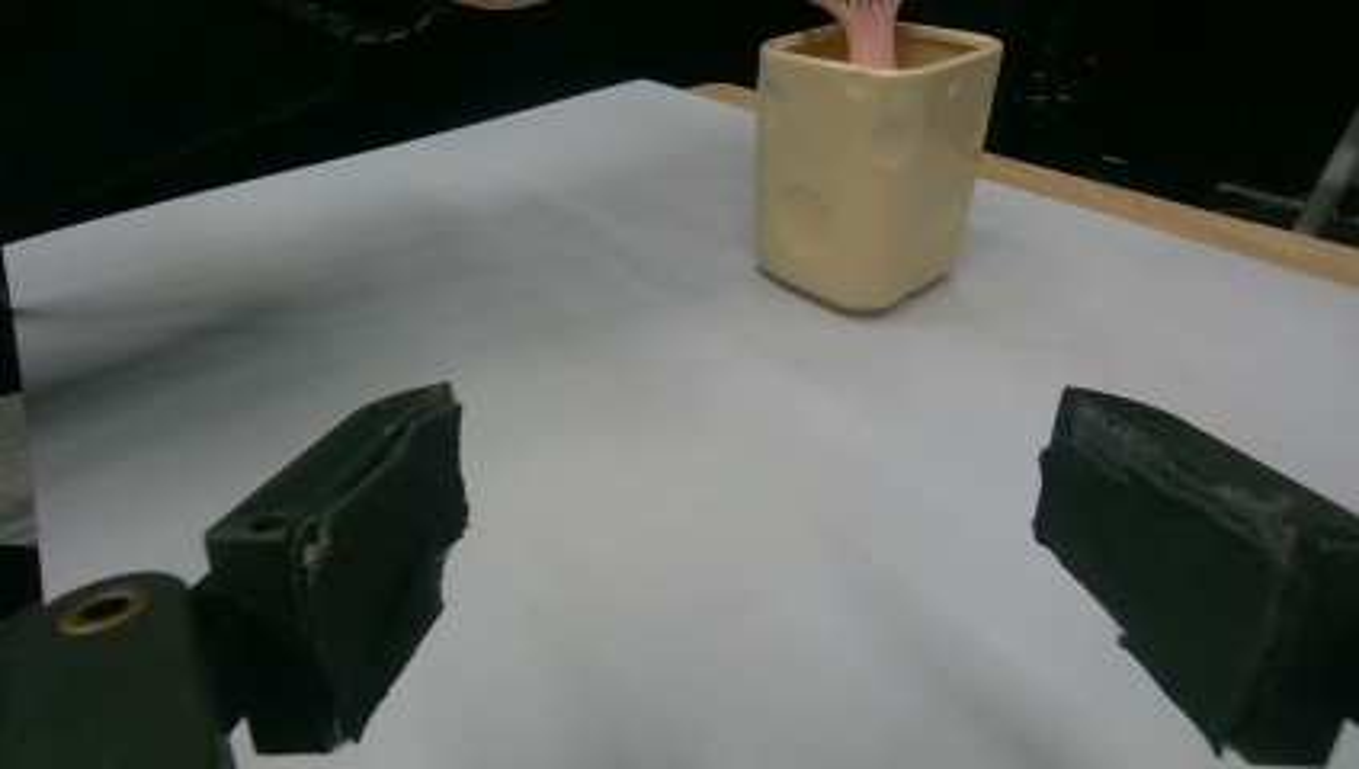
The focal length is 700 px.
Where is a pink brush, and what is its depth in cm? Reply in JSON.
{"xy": [876, 43], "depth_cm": 29.5}
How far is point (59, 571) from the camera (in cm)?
22.7
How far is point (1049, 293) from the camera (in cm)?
33.5
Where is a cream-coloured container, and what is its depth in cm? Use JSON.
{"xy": [870, 132], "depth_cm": 26.8}
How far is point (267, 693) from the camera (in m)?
0.066
